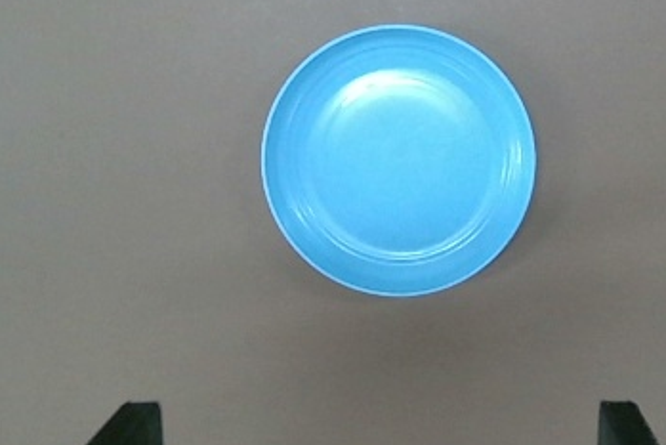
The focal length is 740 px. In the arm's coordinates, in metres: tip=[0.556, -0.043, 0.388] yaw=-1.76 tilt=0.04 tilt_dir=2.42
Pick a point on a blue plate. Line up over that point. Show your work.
Blue plate: pixel (399, 138)
Where the gripper would land: (426, 159)
Error right in the picture ≈ -0.019 m
Error up in the picture ≈ 0.016 m
Picture right, in the arm's axes = (cos(yaw), sin(yaw)) = (cos(-1.76), sin(-1.76)) = (-0.188, -0.982)
Picture up, in the arm's axes = (-sin(yaw), cos(yaw)) = (0.982, -0.188)
Move = error right · picture right + error up · picture up = -0.019 · (-0.188, -0.982) + 0.016 · (0.982, -0.188) = (0.019, 0.016) m
New position = tip + move = (0.556, -0.043) + (0.019, 0.016) = (0.575, -0.027) m
Length of the move = √(0.019² + 0.016²) = 0.025 m
Lined up to begin with (within 0.02 m)? 0.025 ≥ 0.02, so no
